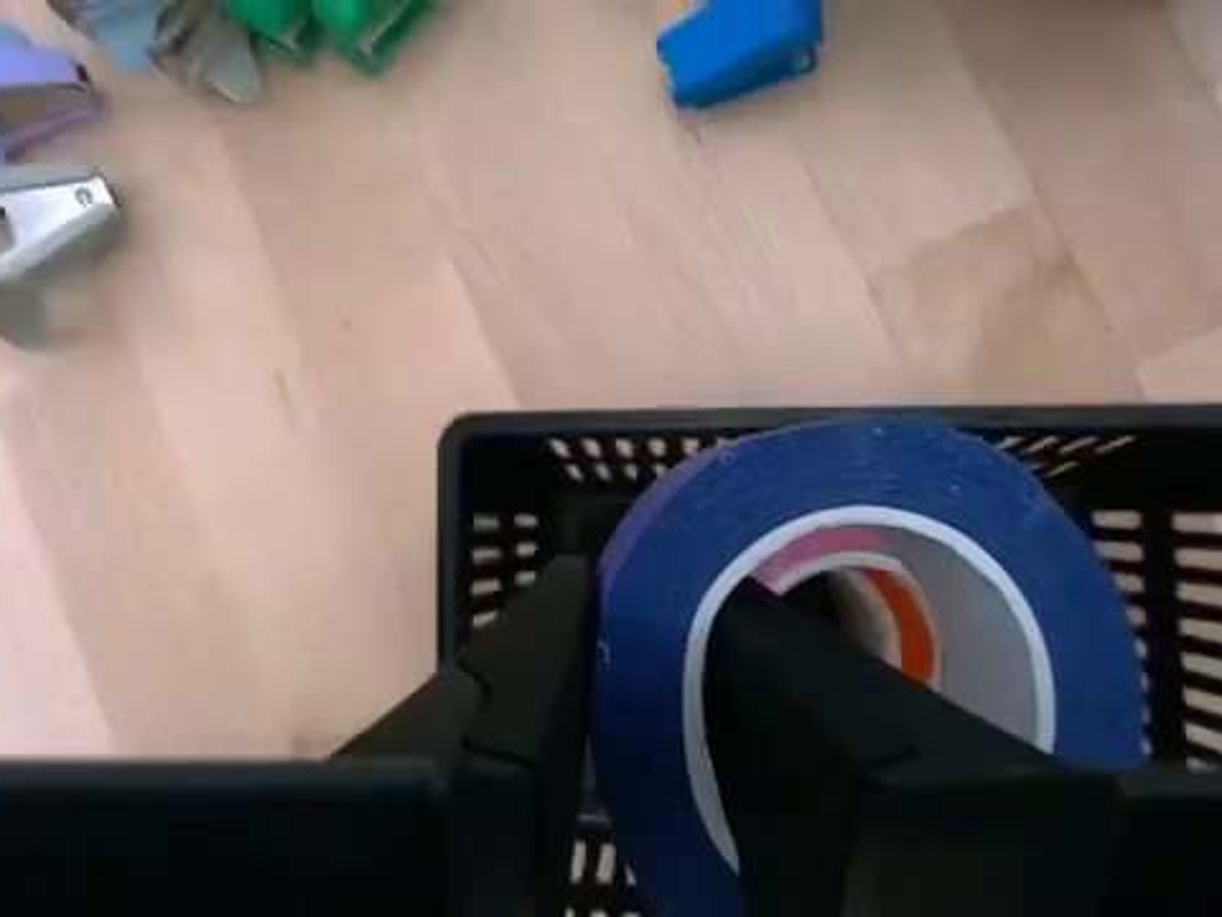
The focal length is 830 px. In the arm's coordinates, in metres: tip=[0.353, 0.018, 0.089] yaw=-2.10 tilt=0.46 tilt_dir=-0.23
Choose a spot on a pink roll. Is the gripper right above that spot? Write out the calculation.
Pink roll: at (805, 566)
Where the gripper would land: (652, 598)
Error right in the image: about 0.018 m
Error up in the image: about 0.005 m
Image right, in the arm's axes = (cos(yaw), sin(yaw)) = (cos(-2.10), sin(-2.10)) = (-0.505, -0.863)
Image up, in the arm's axes = (-sin(yaw), cos(yaw)) = (0.863, -0.505)
Move = error right * image right + error up * image up = 0.018 * (-0.505, -0.863) + 0.005 * (0.863, -0.505) = (-0.005, -0.018) m
Goal = tip + move = (0.353, 0.018) + (-0.005, -0.018) = (0.348, 0.000) m
Length of the move = sqrt((-0.005)^2 + (-0.018)^2) = 0.019 m
Lined up (within 0.02 m)? 0.019 < 0.02, so yes
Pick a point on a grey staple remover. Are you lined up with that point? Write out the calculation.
Grey staple remover: at (16, 255)
Where the gripper would land: (652, 598)
Error right in the image: about -0.169 m
Error up in the image: about 0.079 m
Image right, in the arm's axes = (cos(yaw), sin(yaw)) = (cos(-2.10), sin(-2.10)) = (-0.505, -0.863)
Image up, in the arm's axes = (-sin(yaw), cos(yaw)) = (0.863, -0.505)
Move = error right * image right + error up * image up = -0.169 * (-0.505, -0.863) + 0.079 * (0.863, -0.505) = (0.154, 0.106) m
Goal = tip + move = (0.353, 0.018) + (0.154, 0.106) = (0.507, 0.124) m
Length of the move = sqrt(0.154^2 + 0.106^2) = 0.187 m
Lined up (within 0.02 m)? 0.187 >= 0.02, so no
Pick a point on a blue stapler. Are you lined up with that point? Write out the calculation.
Blue stapler: at (742, 52)
Where the gripper would land: (652, 598)
Error right in the image: about 0.017 m
Error up in the image: about 0.123 m
Image right, in the arm's axes = (cos(yaw), sin(yaw)) = (cos(-2.10), sin(-2.10)) = (-0.505, -0.863)
Image up, in the arm's axes = (-sin(yaw), cos(yaw)) = (0.863, -0.505)
Move = error right * image right + error up * image up = 0.017 * (-0.505, -0.863) + 0.123 * (0.863, -0.505) = (0.098, -0.077) m
Goal = tip + move = (0.353, 0.018) + (0.098, -0.077) = (0.451, -0.059) m
Length of the move = sqrt(0.098^2 + (-0.077)^2) = 0.125 m
Lined up (within 0.02 m)? 0.125 >= 0.02, so no
